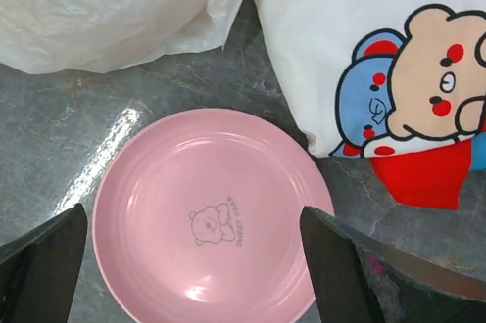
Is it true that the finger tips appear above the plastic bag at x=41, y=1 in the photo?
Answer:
No.
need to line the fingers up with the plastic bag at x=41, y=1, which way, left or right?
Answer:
Left.
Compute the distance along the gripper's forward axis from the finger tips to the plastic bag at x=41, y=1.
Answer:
~170 mm.
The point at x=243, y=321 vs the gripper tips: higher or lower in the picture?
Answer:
Lower.
